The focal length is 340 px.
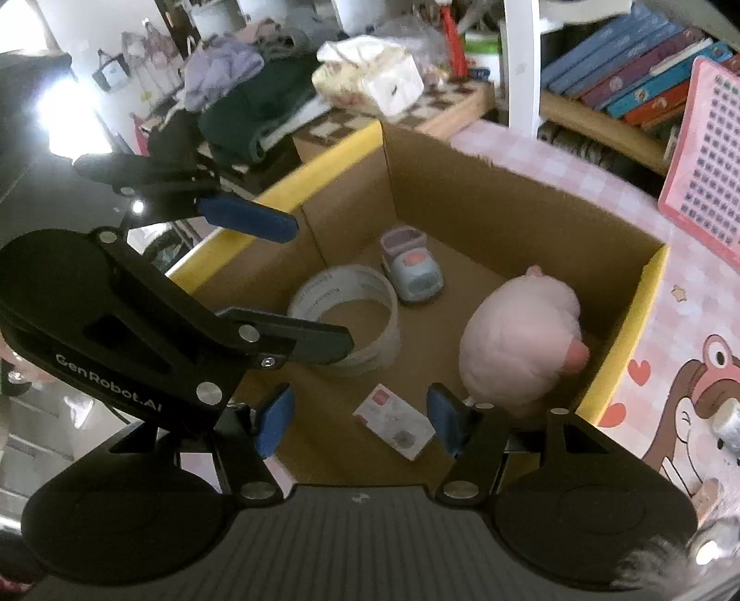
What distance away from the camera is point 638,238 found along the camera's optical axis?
0.148 m

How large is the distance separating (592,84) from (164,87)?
2.479 metres

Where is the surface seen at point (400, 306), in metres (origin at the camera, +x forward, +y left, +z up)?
(0.293, -0.036, 0.001)

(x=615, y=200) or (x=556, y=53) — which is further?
(x=556, y=53)

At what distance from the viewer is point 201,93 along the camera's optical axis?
54.6cm

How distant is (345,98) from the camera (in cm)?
38.6

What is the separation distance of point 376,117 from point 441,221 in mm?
205

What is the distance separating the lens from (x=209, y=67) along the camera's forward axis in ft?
1.609

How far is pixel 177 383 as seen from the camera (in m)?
0.082

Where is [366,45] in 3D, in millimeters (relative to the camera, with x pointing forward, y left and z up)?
(360, -12, 345)

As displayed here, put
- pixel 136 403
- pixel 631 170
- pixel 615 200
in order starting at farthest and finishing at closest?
1. pixel 631 170
2. pixel 615 200
3. pixel 136 403

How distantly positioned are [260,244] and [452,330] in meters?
0.163

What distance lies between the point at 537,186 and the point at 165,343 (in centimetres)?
21.4

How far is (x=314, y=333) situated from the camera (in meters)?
0.125

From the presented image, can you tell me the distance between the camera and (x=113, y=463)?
0.175 ft

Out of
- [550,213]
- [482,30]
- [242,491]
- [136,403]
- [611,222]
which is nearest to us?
[242,491]

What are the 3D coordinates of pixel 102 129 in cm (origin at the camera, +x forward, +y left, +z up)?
(164.5, 173.9, 122.3)

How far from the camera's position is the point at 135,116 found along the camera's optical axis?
173.3 cm

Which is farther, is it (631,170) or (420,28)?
(420,28)

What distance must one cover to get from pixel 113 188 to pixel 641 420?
36.7 cm

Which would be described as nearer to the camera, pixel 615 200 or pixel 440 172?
pixel 440 172

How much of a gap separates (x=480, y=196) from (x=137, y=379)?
0.239m

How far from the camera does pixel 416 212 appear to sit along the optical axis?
1.029 ft
